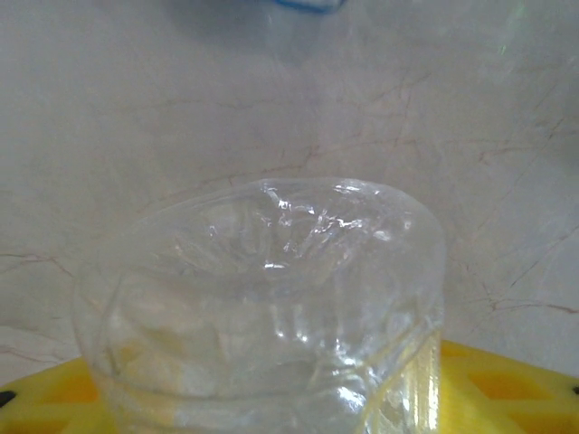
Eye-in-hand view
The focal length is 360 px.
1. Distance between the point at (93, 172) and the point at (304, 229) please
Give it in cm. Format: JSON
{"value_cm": 6.4}
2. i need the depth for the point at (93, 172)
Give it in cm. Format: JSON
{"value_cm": 10.0}
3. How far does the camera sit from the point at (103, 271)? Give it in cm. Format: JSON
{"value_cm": 10.9}
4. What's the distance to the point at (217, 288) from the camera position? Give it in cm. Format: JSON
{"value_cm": 11.1}
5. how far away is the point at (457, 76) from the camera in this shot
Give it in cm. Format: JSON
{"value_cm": 9.8}
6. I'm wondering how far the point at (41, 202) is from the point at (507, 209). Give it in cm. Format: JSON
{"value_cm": 14.0}
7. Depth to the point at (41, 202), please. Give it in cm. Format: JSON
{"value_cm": 10.2}
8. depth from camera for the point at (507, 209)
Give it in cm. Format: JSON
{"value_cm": 10.9}
